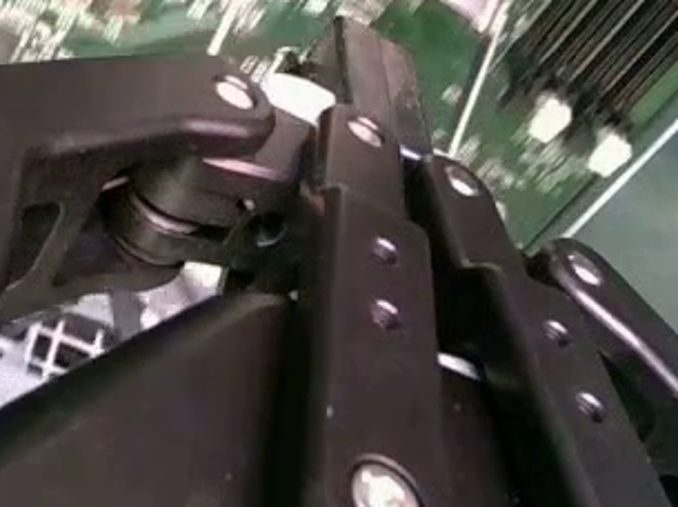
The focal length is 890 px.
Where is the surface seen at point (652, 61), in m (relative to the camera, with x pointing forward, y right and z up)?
(0.228, 0.081, 0.050)

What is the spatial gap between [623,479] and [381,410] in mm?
24

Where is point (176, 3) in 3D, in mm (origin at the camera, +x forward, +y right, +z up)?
(217, -41, 63)

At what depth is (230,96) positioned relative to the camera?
0.11 meters

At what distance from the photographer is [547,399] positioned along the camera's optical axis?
0.285 feet

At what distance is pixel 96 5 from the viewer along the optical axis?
216 mm

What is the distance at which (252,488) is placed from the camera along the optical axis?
2.73 inches

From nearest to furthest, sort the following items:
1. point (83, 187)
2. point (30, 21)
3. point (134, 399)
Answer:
point (134, 399), point (83, 187), point (30, 21)

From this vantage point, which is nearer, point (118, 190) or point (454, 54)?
point (118, 190)

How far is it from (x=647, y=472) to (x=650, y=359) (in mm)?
29

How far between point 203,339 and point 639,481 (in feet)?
0.13

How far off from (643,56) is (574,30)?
0.02m

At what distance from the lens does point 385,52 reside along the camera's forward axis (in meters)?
0.15

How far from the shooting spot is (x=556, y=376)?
0.09 m

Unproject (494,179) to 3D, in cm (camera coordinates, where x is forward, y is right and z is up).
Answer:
(25.6, 4.4, 2.2)

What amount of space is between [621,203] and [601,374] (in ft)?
0.53

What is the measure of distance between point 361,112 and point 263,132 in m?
0.02

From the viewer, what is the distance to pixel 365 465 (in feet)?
0.22

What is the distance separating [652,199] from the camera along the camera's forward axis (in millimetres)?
237

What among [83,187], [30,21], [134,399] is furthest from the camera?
[30,21]

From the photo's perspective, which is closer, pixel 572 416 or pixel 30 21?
pixel 572 416

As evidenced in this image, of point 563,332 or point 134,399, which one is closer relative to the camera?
point 134,399

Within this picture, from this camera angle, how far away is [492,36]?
8.06 inches
